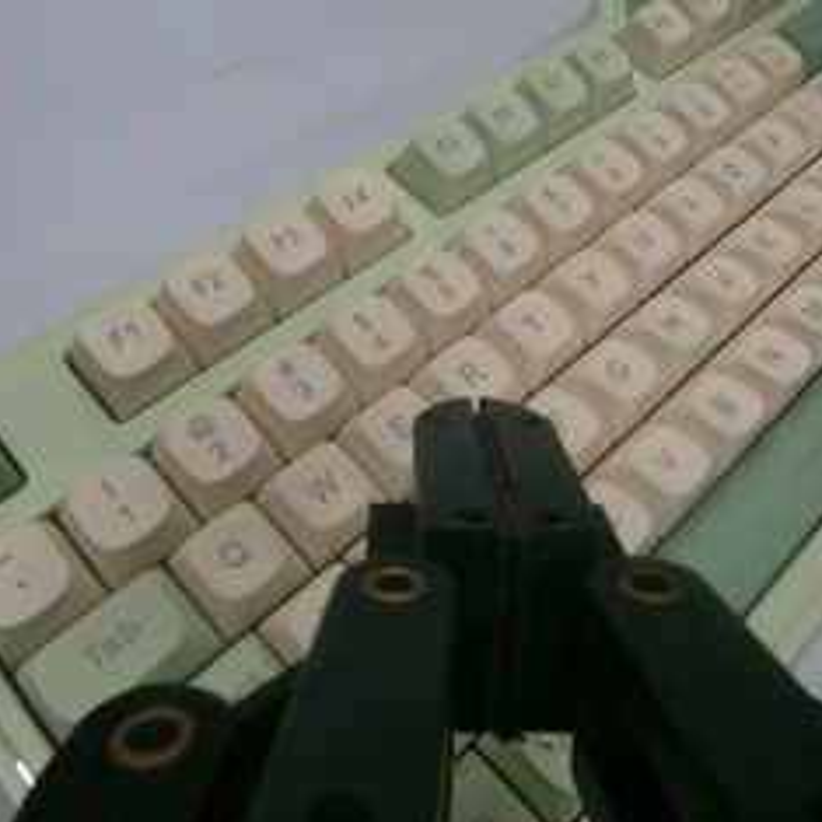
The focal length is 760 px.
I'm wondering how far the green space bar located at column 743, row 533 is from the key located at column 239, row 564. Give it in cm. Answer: 9.0cm
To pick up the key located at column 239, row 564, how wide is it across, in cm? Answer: 1.7cm
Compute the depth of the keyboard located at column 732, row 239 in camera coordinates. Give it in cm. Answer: 17.8cm
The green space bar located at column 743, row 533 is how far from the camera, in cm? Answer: 13.8cm
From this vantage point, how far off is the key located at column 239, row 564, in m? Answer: 0.126m
